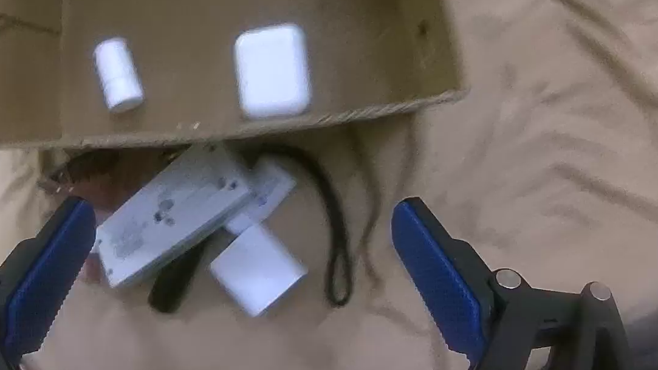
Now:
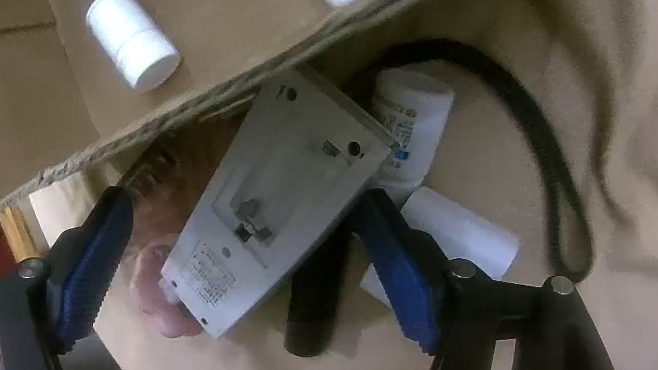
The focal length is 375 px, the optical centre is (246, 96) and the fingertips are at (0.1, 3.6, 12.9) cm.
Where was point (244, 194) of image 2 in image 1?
[166, 196]
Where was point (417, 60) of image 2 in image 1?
[282, 155]
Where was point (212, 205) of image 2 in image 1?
[144, 198]
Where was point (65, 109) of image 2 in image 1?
[47, 98]
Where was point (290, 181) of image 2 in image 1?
[194, 195]
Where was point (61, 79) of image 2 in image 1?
[51, 76]
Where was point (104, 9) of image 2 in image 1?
[109, 49]
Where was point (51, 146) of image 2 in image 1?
[31, 120]
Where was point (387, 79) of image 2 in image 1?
[264, 159]
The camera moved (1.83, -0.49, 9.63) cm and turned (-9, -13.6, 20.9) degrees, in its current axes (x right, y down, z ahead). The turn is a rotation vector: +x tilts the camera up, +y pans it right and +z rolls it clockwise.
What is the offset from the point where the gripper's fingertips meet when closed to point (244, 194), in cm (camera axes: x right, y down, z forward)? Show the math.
Same point in image 1: (166, 196)
Lens distortion: too large to triangulate
Depth by eye ≈ 12.4 cm
Right of the camera = (x - centre x) * depth / focal length = (244 - 246) * 12.4 / 375 = -0.1 cm
Down from the camera = (y - centre y) * depth / focal length = (194 - 96) * 12.4 / 375 = 3.2 cm
Offset = (right, down, depth) - fingertips = (-0.1, 3.2, 12.4) - (0.1, 3.6, 12.9) = (-0.2, -0.4, -0.5) cm
Between the fingers? yes
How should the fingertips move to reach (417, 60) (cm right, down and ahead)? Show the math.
Same point in image 1: (282, 155)
Lens distortion: too large to triangulate
Depth by eye ≈ 11.3 cm
Right of the camera ≈ 5.6 cm
Down from the camera ≈ -1.2 cm
Offset = (right, down, depth) - fingertips = (5.6, -1.2, 11.3) - (0.1, 3.6, 12.9) = (5.5, -4.8, -1.6) cm
Between the fingers? no
